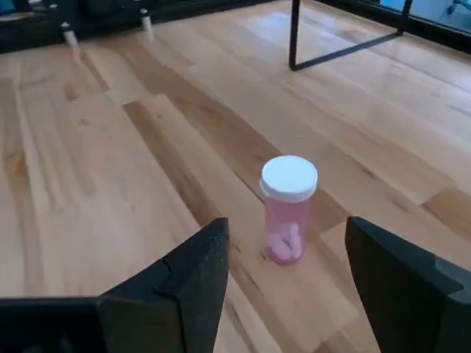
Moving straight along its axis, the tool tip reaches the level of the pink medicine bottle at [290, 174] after 4.5 cm.
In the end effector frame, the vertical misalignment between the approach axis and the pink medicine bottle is 0.3 cm up.
